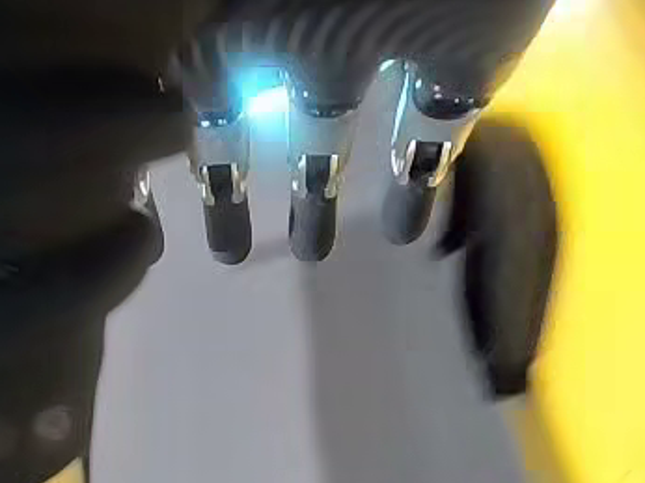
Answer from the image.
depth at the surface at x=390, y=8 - 70 millimeters.
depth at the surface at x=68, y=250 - 55 millimeters.
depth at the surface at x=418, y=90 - 109 millimeters.
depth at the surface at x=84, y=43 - 48 millimeters.
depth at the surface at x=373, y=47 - 74 millimeters.
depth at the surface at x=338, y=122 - 129 millimeters.
